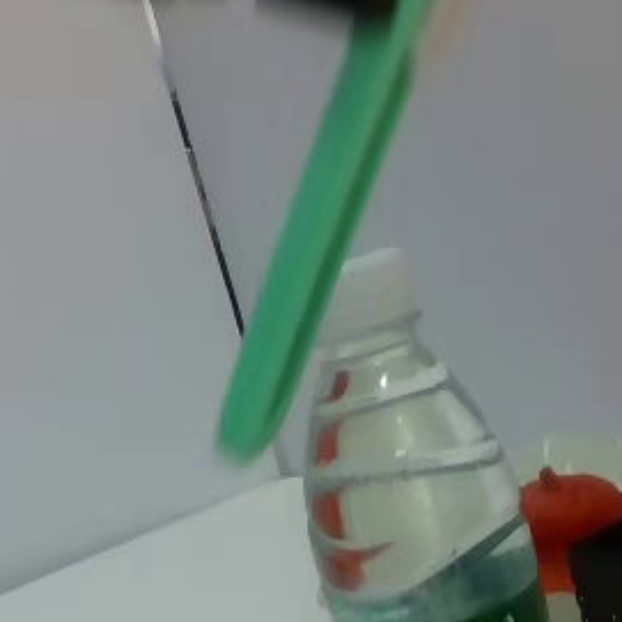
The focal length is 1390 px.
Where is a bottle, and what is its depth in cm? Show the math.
Pixel: (423, 540)
Opposite edges: (323, 598), (530, 547)
Apparent size = √((530 − 323)² + (598 − 547)²) = 213 px
Actual size ≈ 5.9 cm
Depth = focal length × actual size / apparent size = 1390 × 5.9 / 213 = 38.5 cm
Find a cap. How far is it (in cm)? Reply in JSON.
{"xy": [370, 297], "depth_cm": 35.9}
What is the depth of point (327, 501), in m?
0.376
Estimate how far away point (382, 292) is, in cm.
36.0
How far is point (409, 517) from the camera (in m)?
0.363
